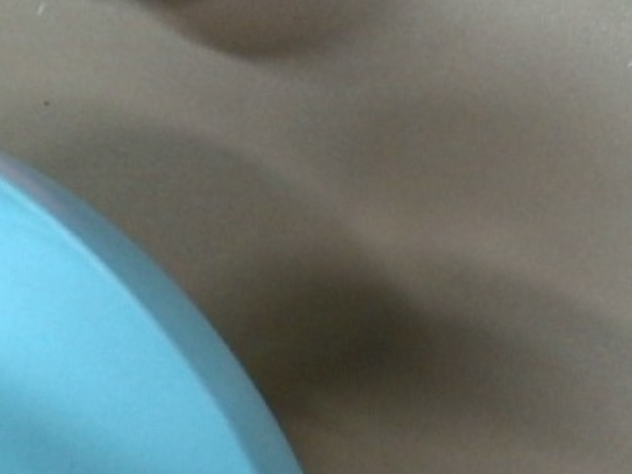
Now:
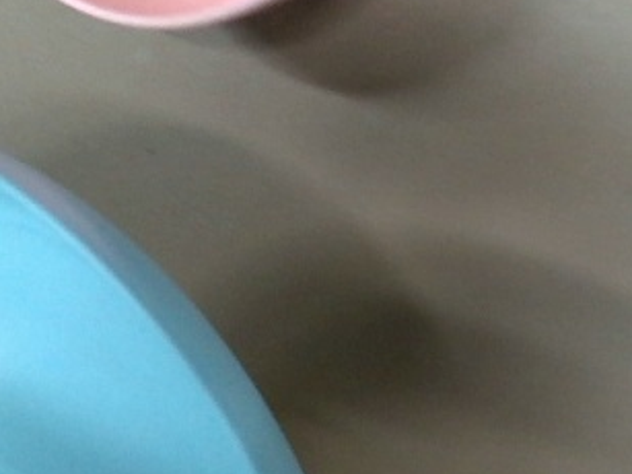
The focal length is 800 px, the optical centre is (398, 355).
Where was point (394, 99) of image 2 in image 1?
[284, 63]
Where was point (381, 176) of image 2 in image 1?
[270, 137]
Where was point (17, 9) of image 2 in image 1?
out of view
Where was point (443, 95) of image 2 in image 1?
[330, 61]
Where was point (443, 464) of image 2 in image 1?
[324, 423]
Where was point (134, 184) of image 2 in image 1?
[31, 134]
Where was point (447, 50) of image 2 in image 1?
[335, 17]
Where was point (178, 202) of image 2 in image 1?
[73, 155]
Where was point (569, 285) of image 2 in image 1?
[444, 251]
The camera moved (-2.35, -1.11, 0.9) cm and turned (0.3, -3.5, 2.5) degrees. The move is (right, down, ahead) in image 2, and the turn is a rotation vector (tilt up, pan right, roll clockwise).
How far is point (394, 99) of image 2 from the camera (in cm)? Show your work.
Match in image 1: (284, 63)
Lens distortion: small
Corrected for the turn = (284, 63) rotated by (-0.3, 3.5, -2.5) degrees = (321, 74)
Disparity in x = 321 - 394 = -73 px
Pixels from centre = 321 - 398 = -77 px
Depth = (focal length * move right - pixels from centre * move ahead) / disparity = (800 * (-2.35) - (-77) * 0.9) / (-73) = (-1880 - (-69.3)) / (-73) = -1810.7 / (-73) = 24.8 cm
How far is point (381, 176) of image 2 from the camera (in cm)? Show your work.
Match in image 1: (270, 137)
Lens distortion: small
Corrected for the turn = (270, 137) rotated by (-0.3, 3.5, -2.5) degrees = (311, 148)
Disparity in x = 311 - 381 = -70 px
Pixels from centre = 311 - 398 = -87 px
Depth = (focal length * move right - pixels from centre * move ahead) / disparity = (800 * (-2.35) - (-87) * 0.9) / (-70) = (-1880 - (-78.3)) / (-70) = -1801.7 / (-70) = 25.7 cm
